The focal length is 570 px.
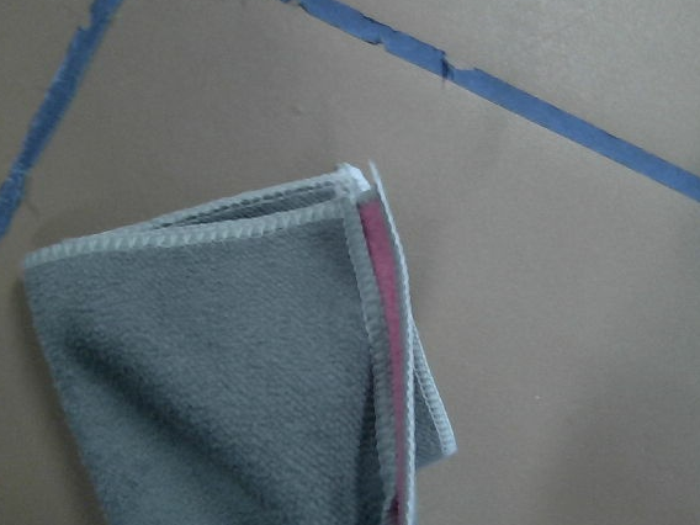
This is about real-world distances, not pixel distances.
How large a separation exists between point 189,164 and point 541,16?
159mm

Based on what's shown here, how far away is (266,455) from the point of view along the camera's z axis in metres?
0.188

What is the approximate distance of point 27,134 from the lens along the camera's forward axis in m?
0.212

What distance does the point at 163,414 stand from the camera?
0.193m

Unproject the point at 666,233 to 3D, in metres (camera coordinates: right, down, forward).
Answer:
(0.137, -0.013, 0.245)

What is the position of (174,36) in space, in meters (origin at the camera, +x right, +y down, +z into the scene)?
(-0.067, -0.086, 0.221)

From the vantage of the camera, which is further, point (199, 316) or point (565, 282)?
point (565, 282)

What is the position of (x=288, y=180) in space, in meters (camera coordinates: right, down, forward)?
(-0.024, -0.032, 0.225)

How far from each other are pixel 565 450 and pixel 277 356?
0.128 meters

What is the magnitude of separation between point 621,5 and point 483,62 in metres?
0.069

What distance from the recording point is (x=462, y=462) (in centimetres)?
22.9

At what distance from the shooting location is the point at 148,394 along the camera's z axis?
0.193 metres

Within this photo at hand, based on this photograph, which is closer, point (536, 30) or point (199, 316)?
point (199, 316)

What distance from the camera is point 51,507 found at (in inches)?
8.11

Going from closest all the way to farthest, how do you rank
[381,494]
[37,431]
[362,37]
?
[381,494]
[37,431]
[362,37]

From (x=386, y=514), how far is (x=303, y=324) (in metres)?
0.068

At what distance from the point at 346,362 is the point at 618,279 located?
0.414 ft

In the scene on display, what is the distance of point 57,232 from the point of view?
0.694ft

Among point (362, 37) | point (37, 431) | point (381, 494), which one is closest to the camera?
point (381, 494)

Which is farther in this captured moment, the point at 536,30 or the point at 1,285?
the point at 536,30

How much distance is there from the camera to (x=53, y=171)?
213 mm

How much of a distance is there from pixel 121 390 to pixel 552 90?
205 millimetres

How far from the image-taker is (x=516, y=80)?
0.239 m
